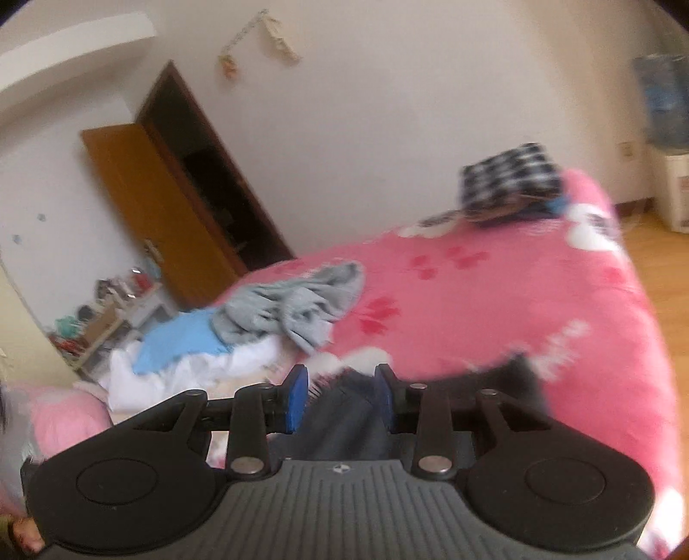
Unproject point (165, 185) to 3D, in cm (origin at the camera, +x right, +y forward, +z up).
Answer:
(-141.1, 219.7, 89.9)

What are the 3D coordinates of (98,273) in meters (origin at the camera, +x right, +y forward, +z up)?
(-1.788, 1.884, 0.174)

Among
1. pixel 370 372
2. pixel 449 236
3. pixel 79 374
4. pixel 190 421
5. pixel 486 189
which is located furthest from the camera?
pixel 79 374

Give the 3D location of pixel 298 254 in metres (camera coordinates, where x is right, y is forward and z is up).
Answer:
(-0.298, 2.219, 0.295)

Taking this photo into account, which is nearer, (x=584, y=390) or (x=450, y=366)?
(x=584, y=390)

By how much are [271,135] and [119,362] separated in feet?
5.218

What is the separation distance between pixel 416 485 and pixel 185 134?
272.9 centimetres

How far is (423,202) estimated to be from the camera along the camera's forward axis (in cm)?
156.6

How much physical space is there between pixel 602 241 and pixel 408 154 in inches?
47.36

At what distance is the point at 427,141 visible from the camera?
1.344m

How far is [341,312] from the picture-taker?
674 millimetres

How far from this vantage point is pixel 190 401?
3.18 inches

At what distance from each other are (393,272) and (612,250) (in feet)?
1.528

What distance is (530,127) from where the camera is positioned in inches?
42.21

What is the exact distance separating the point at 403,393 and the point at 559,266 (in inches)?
18.11

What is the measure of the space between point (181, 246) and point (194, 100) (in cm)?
106.8

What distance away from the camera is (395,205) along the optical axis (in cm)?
164.4

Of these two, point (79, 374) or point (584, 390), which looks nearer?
point (584, 390)

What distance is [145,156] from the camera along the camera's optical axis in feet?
6.777

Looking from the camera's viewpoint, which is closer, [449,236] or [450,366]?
[450,366]

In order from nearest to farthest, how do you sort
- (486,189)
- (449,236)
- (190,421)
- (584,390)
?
(190,421)
(584,390)
(486,189)
(449,236)

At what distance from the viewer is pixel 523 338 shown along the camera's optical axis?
36.3cm

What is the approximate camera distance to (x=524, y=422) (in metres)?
0.069
